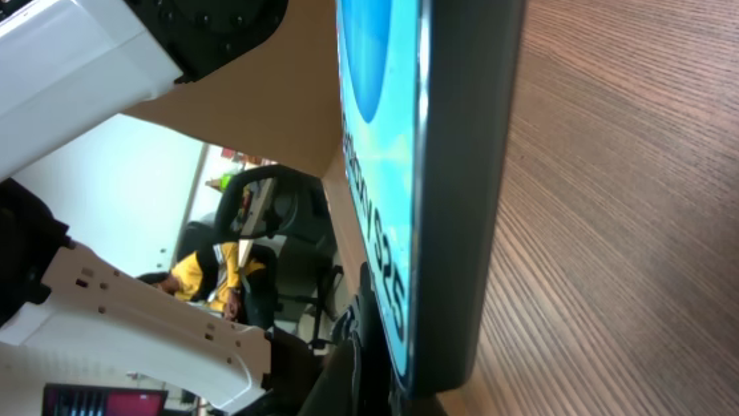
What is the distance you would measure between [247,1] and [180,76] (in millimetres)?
46

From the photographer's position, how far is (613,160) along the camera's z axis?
0.29 meters

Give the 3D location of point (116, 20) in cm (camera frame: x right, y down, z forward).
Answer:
(-10.5, -7.8, 17.7)

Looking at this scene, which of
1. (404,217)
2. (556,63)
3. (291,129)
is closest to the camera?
(404,217)

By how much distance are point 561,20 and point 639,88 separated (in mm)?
118

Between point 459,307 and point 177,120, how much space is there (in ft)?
2.63

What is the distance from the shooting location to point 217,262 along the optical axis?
2158mm

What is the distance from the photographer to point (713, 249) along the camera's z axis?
224 mm

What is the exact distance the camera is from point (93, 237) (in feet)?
6.91

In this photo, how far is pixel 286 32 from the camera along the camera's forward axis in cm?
71.3

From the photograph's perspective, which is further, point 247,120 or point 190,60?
point 247,120

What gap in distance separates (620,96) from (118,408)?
147.3cm

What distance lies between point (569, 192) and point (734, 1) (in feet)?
0.48

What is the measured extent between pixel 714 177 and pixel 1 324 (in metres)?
0.43

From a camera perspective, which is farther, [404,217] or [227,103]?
[227,103]

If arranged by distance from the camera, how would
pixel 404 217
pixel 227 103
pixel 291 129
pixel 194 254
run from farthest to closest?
pixel 194 254 → pixel 291 129 → pixel 227 103 → pixel 404 217

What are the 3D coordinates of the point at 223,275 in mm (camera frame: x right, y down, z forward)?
(-725, 338, 2164)

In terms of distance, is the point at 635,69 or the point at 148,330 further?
the point at 148,330

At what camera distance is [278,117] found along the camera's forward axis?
79.5cm

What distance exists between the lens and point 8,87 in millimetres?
192

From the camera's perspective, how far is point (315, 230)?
1945 millimetres

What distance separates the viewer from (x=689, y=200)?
24.0 cm

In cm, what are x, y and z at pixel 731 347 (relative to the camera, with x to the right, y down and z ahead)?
(17.7, 6.8, 20.7)
